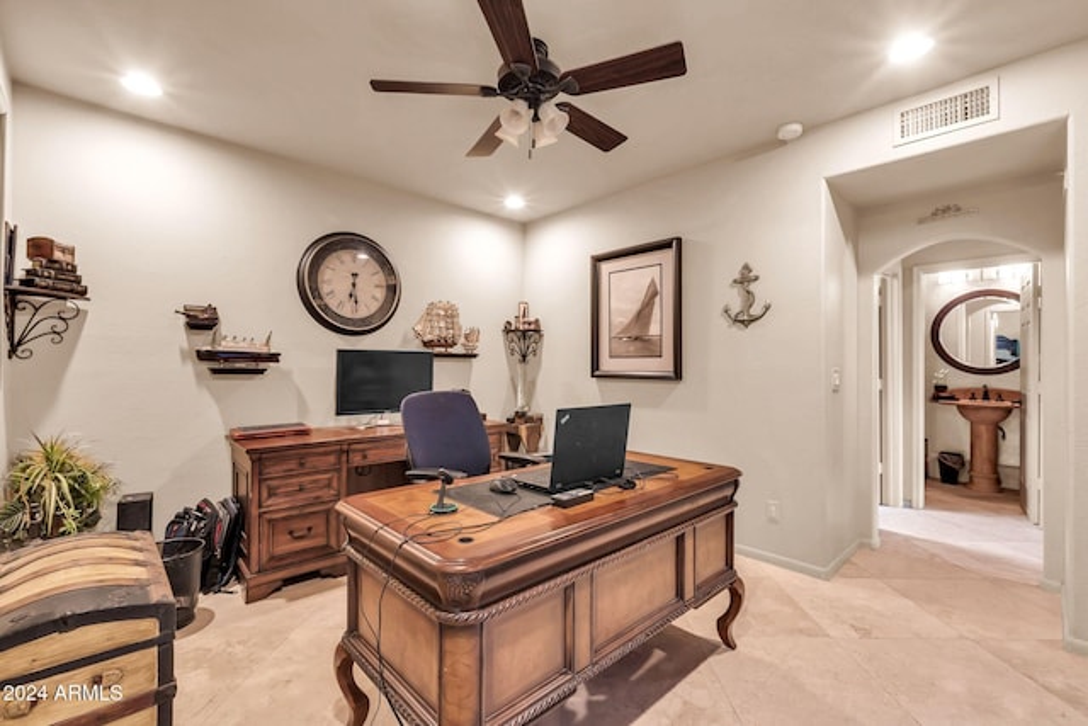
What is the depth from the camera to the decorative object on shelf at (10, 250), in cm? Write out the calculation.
Opposite edges: (11, 223), (9, 285)
Actual size parallel to the image plane ≈ 30.4 cm
Size in the image = √((11 − 9)² + (285 − 223)²) = 62 px
Focal length ≈ 480 px
Depth = focal length × actual size ÷ size in the image = 480 × 30.4 ÷ 62 = 235.4 cm
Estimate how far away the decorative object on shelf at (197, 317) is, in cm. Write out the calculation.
Opposite edges: (176, 313), (218, 313)
Actual size parallel to the image plane ≈ 26.7 cm
Size in the image = 218 − 176 = 42 px
Depth = focal length × actual size ÷ size in the image = 480 × 26.7 ÷ 42 = 305.1 cm
